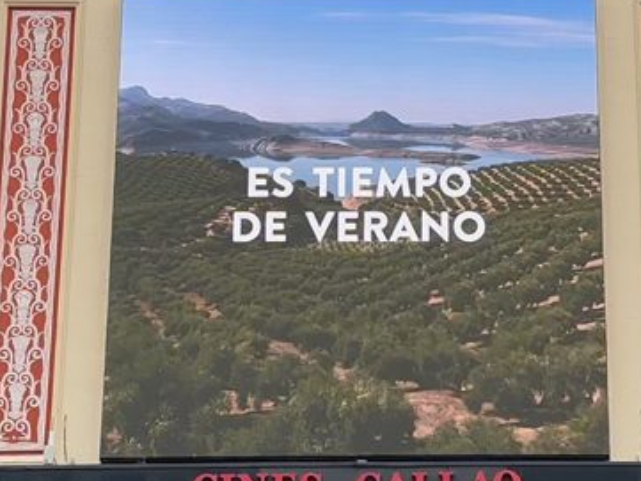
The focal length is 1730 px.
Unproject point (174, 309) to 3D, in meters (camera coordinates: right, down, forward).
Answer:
(-2.75, 1.30, 33.29)

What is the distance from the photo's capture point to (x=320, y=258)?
33428 millimetres

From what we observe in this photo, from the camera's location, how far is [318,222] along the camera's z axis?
3366 centimetres

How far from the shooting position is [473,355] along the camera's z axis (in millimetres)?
32889

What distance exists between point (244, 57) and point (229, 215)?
3.29 meters

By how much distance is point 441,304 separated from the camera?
3314 cm

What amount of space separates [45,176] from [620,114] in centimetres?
1144

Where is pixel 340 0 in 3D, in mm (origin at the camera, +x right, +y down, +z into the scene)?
(390, -4860, 34919)

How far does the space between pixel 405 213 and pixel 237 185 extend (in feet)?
10.9

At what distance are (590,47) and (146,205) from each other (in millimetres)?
9294

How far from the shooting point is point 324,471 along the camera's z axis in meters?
31.3

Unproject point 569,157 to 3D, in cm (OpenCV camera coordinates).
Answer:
(487, -163, 3368)

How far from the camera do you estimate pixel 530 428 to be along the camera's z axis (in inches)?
1281

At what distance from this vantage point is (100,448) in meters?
33.0

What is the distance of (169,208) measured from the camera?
33754 millimetres

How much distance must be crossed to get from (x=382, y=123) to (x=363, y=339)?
442cm

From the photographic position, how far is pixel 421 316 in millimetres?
33123

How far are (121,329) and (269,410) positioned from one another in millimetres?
3226
